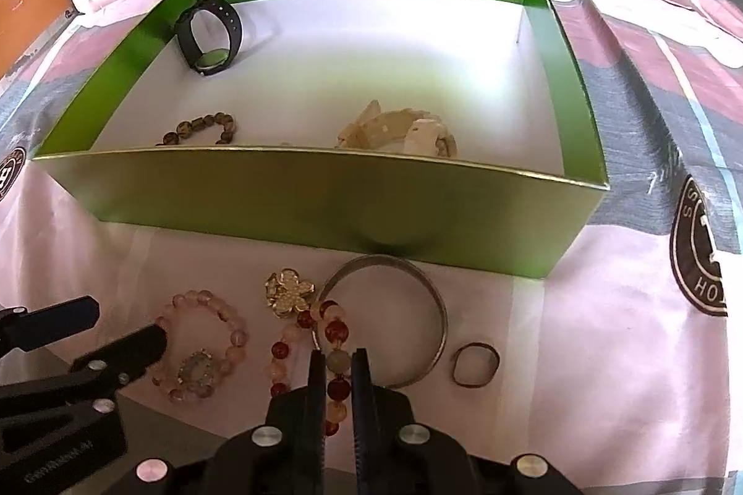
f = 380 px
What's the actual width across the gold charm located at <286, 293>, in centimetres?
2.3
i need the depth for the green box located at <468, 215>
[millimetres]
132
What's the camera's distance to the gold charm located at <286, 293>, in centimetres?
17.2
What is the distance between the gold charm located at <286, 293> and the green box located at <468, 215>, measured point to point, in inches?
3.4
